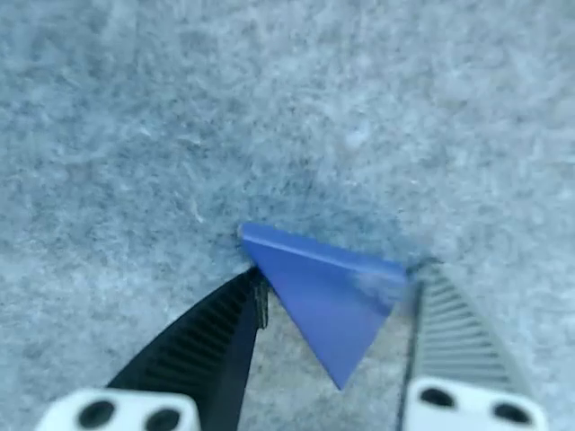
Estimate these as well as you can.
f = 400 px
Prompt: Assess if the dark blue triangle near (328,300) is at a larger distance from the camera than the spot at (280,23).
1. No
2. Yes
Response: 2. Yes

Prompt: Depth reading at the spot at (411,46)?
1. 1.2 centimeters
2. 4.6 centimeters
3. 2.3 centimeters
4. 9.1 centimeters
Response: 4. 9.1 centimeters

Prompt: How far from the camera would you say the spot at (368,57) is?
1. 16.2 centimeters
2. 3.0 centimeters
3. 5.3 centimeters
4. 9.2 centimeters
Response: 4. 9.2 centimeters

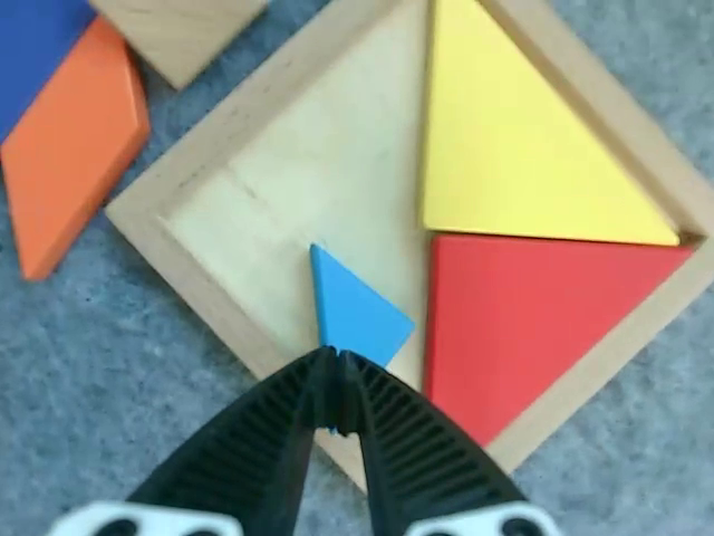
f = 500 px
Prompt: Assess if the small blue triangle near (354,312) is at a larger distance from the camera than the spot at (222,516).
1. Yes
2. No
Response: 1. Yes

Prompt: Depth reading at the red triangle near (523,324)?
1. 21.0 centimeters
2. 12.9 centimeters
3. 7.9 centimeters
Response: 2. 12.9 centimeters

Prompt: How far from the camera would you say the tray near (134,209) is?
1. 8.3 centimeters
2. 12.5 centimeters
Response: 2. 12.5 centimeters

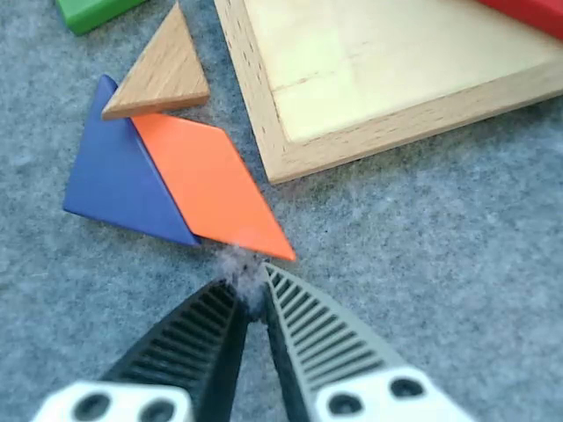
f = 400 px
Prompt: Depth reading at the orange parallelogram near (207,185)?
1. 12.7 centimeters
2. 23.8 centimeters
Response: 1. 12.7 centimeters

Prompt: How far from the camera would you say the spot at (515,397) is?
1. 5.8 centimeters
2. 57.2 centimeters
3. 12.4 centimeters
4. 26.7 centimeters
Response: 3. 12.4 centimeters

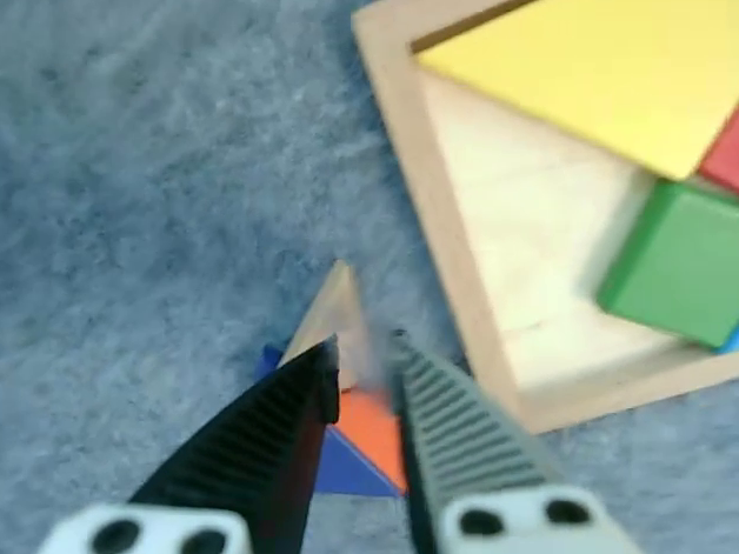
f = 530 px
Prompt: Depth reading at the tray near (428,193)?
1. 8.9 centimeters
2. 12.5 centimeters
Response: 2. 12.5 centimeters

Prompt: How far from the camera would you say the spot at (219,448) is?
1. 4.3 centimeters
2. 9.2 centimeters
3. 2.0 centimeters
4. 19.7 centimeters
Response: 2. 9.2 centimeters

